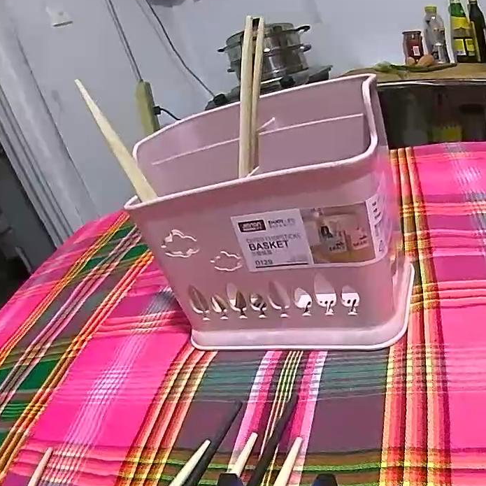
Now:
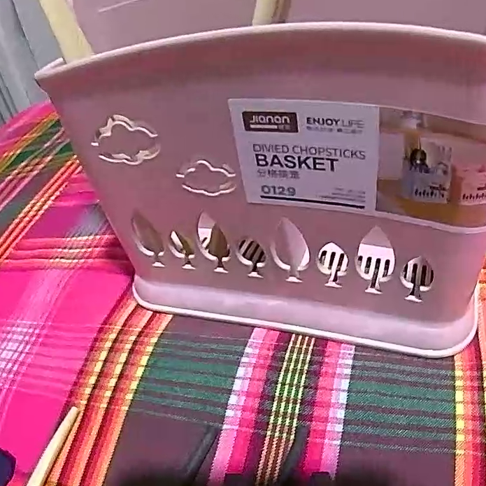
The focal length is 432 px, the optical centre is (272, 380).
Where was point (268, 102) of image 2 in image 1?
[248, 216]
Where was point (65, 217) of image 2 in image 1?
[138, 302]
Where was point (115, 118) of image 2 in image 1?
[173, 231]
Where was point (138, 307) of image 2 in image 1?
[194, 350]
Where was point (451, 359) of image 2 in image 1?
[387, 348]
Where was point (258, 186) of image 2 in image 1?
[253, 261]
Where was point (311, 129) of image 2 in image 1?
[271, 226]
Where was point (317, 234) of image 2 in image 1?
[289, 284]
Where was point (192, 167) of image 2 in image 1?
[218, 256]
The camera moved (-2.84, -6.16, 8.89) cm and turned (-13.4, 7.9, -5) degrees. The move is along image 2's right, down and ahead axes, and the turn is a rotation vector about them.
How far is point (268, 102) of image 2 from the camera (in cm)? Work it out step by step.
Match in image 1: (248, 216)
Lens distortion: too large to triangulate
Depth ≈ 9.0 cm
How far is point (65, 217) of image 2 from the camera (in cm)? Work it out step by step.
Match in image 1: (138, 302)
Lens distortion: too large to triangulate
Depth ≈ 23.6 cm
